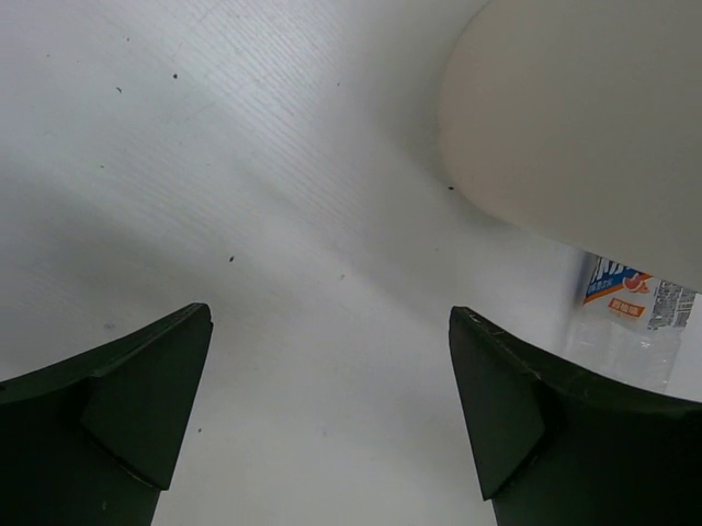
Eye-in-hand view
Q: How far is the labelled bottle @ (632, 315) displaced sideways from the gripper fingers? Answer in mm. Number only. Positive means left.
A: -232
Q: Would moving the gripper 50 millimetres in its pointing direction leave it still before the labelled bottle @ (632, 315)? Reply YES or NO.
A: YES
